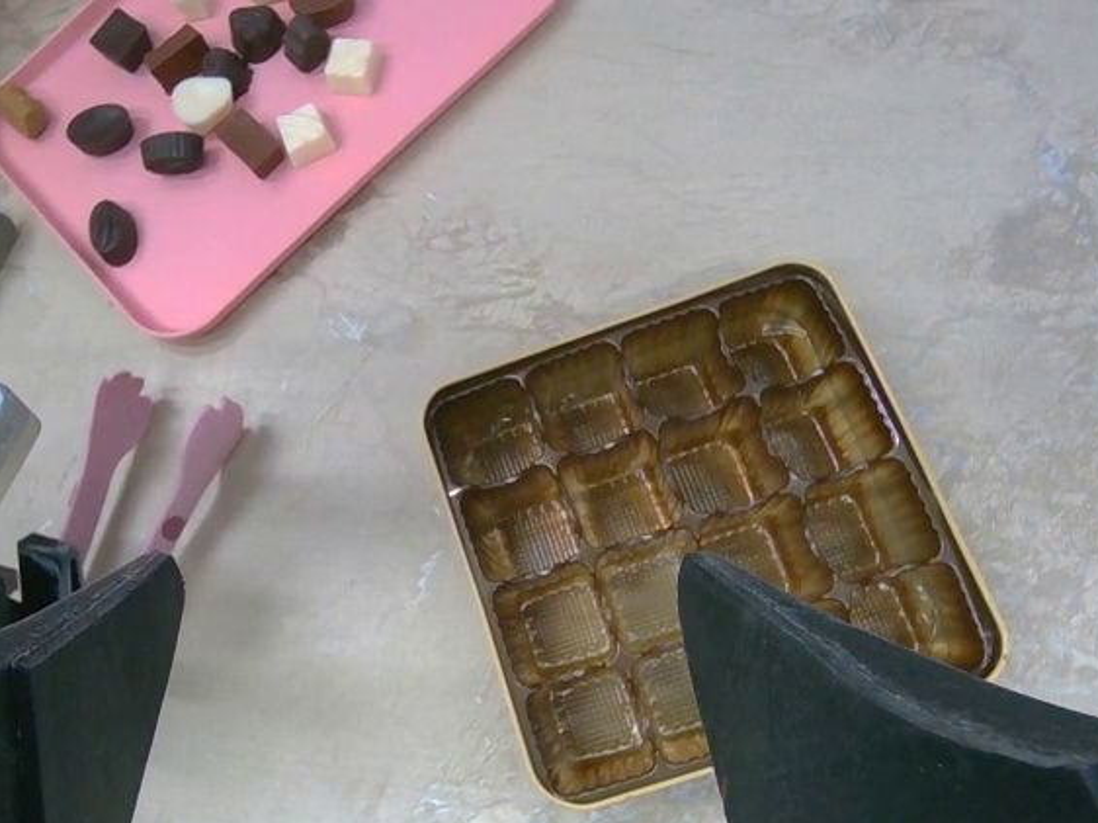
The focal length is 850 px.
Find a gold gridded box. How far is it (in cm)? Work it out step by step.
Pixel: (698, 431)
Endpoints: (482, 605), (922, 459)
Apparent size = √((922 − 482)² + (605 − 459)²) = 464 px
Real size ≈ 17.8 cm
Distance from the camera = focal length × real size ÷ apparent size = 850 × 17.8 ÷ 464 = 32.6 cm
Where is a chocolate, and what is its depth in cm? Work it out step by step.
Pixel: (100, 128)
Endpoints: (71, 141), (132, 120)
Apparent size = √((132 − 71)² + (141 − 120)²) = 65 px
Real size ≈ 3.7 cm
Distance from the camera = focal length × real size ÷ apparent size = 850 × 3.7 ÷ 65 = 48.4 cm
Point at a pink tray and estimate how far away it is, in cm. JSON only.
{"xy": [227, 223], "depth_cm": 46.3}
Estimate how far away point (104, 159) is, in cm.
48.7
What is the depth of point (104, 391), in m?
0.44
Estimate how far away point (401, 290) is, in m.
0.44
